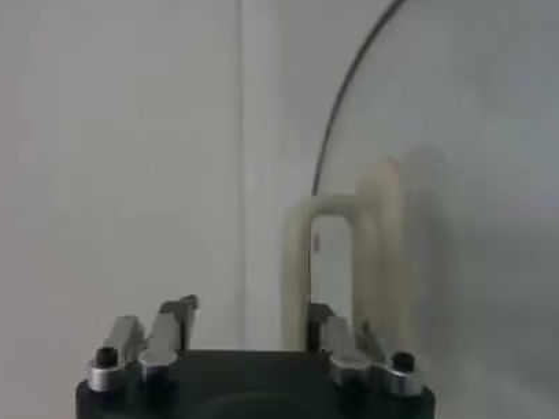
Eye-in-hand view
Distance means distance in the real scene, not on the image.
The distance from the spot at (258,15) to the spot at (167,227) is 10.6 inches.
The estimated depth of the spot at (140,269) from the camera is 21.5 inches.
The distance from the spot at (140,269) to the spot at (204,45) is 11.4 inches.
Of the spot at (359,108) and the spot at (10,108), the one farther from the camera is the spot at (10,108).
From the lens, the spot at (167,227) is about 21.8 inches away.
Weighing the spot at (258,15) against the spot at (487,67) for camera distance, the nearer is the spot at (487,67).
